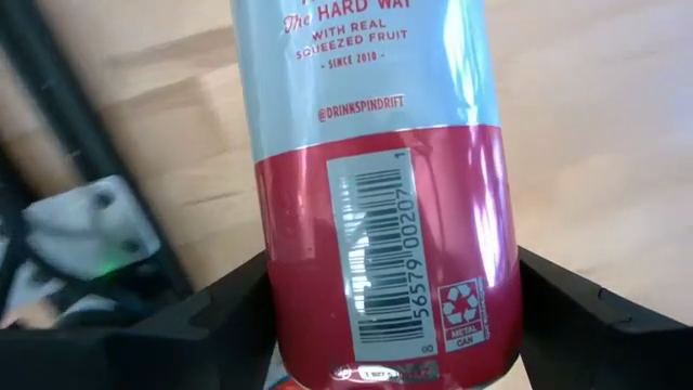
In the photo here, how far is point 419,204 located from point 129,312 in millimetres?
186

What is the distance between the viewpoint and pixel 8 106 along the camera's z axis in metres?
0.187

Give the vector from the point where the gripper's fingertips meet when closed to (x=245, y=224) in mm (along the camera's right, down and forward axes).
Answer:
(-80, -2, 126)

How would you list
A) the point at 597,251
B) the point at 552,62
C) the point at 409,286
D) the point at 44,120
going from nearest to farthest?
the point at 409,286, the point at 44,120, the point at 552,62, the point at 597,251

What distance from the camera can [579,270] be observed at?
0.294 meters

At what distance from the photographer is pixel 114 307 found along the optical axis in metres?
0.187

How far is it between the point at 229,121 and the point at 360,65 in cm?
16.3

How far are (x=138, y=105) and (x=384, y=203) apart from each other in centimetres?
19.4

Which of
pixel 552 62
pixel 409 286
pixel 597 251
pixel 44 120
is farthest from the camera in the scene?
pixel 597 251

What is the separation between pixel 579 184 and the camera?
0.875 feet

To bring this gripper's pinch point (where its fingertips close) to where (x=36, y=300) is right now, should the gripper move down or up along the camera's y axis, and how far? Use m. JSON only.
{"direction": "down", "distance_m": 0.041}

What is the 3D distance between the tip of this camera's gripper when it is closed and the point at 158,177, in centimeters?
17.1

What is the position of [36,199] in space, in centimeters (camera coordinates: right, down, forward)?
(-17.7, 0.1, 19.5)

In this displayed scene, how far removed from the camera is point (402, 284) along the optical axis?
6.9 cm

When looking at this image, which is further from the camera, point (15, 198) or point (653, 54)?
point (653, 54)

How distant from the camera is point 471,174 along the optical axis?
2.88 inches

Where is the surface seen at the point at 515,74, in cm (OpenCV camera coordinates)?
(11.1, -8.3, 23.2)

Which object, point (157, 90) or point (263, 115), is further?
point (157, 90)

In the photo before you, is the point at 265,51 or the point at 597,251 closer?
the point at 265,51

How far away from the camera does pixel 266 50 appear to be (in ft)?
0.251

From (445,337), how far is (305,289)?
30mm

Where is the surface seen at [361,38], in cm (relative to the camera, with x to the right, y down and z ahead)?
(0.2, -3.2, 7.0)

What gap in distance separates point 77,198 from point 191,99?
8.4 cm

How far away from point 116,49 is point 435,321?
0.718ft

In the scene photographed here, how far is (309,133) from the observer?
0.073 m

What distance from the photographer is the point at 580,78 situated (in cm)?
24.0

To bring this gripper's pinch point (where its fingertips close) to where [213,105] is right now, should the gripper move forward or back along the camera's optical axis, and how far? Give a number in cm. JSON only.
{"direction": "forward", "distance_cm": 10.0}
